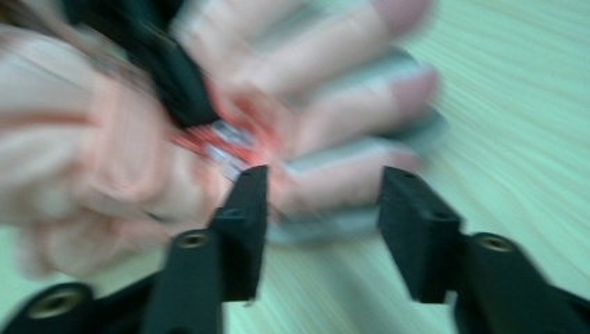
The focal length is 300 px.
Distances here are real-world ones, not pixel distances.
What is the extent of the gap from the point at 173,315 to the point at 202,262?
0.043ft

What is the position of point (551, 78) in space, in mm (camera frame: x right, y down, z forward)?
(164, -56, 191)

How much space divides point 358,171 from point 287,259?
0.188ft

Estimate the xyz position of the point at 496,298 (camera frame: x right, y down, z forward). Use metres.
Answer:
(0.035, 0.023, 0.052)

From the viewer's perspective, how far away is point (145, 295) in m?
0.065

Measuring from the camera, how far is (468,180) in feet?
0.524

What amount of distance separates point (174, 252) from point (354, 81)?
9.0 centimetres

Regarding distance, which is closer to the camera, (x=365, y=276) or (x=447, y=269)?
(x=447, y=269)

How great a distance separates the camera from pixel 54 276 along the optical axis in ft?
0.495

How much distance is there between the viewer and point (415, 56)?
0.712ft

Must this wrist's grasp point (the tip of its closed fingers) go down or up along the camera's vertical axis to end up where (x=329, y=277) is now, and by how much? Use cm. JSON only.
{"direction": "down", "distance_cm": 4.5}

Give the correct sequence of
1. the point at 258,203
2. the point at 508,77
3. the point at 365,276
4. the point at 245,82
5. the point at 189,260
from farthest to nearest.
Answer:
the point at 508,77, the point at 365,276, the point at 245,82, the point at 258,203, the point at 189,260

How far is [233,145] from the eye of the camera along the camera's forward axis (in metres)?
0.137

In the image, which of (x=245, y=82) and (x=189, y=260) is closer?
(x=189, y=260)

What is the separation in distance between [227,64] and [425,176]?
11.6cm

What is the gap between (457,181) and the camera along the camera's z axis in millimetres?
160

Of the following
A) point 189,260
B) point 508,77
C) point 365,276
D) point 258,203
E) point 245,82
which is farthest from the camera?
point 508,77

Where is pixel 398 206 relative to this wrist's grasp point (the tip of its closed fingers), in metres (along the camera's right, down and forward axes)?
(0.020, 0.005, -0.028)

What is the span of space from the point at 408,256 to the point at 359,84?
69 millimetres

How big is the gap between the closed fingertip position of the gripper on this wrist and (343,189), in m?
0.017

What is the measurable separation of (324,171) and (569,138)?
14.7 cm

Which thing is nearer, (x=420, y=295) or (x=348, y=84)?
(x=420, y=295)

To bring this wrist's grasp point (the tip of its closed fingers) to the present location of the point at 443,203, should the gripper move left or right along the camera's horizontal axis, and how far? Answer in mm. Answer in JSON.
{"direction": "right", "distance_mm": 28}

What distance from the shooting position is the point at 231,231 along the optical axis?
7.2 centimetres

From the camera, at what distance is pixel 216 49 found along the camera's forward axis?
0.127 m

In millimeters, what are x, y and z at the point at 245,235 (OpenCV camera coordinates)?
(-12, 16, 72)

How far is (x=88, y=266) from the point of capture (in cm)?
14.9
